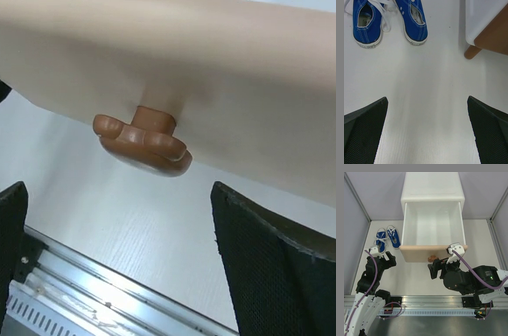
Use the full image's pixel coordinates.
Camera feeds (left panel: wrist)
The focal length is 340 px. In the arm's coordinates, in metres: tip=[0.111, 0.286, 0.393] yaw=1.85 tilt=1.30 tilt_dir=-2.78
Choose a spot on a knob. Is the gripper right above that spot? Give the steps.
Knob: pixel (144, 140)
Spot straight below the gripper: (196, 262)
Error right in the image ≈ 0.009 m (measured in the arm's xy plane; from this camera angle, the point appears left of the landing spot)
Error up in the image ≈ 0.031 m
Image right, in the arm's axes = (cos(yaw), sin(yaw)) = (cos(1.85), sin(1.85)) = (-0.276, 0.961)
Image up, in the arm's axes = (-sin(yaw), cos(yaw)) = (-0.961, -0.276)
Move = error right × image right + error up × image up = 0.009 × (-0.276, 0.961) + 0.031 × (-0.961, -0.276) = (-0.032, 0.000) m
Target = tip + move = (0.111, 0.286) + (-0.032, 0.000) = (0.079, 0.286) m
Length of the move = √((-0.032)² + 0.000²) = 0.032 m
Lined up (within 0.02 m)? 0.032 ≥ 0.02, so no
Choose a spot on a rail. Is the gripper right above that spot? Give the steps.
Rail: pixel (106, 300)
Spot straight below the gripper: (196, 262)
Error right in the image ≈ -0.135 m
Error up in the image ≈ -0.049 m
Image right, in the arm's axes = (cos(yaw), sin(yaw)) = (cos(1.85), sin(1.85)) = (-0.276, 0.961)
Image up, in the arm's axes = (-sin(yaw), cos(yaw)) = (-0.961, -0.276)
Move = error right × image right + error up × image up = -0.135 × (-0.276, 0.961) + (-0.049) × (-0.961, -0.276) = (0.084, -0.116) m
Target = tip + move = (0.111, 0.286) + (0.084, -0.116) = (0.195, 0.170) m
Length of the move = √(0.084² + (-0.116)²) = 0.143 m
Lined up (within 0.02 m)? 0.143 ≥ 0.02, so no
